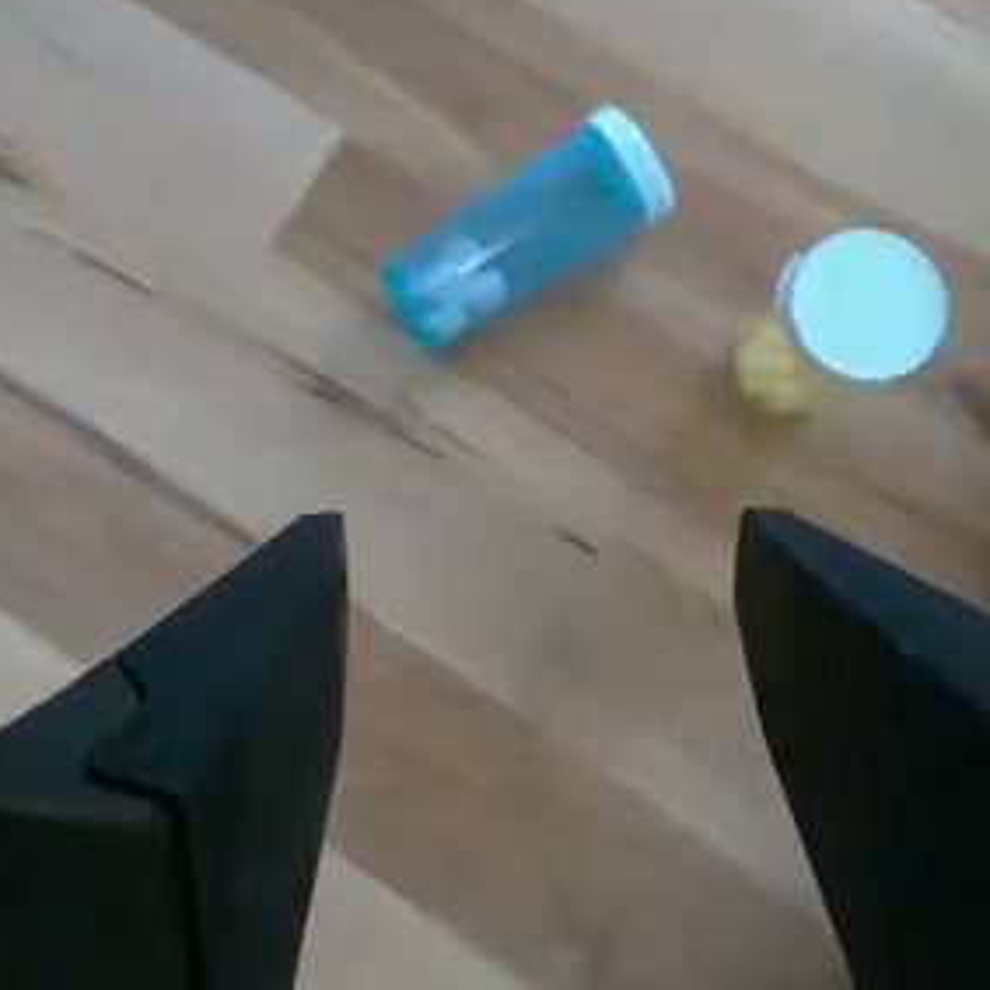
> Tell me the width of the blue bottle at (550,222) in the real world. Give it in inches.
approx. 0.9 inches
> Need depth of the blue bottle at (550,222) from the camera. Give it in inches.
approx. 9.5 inches
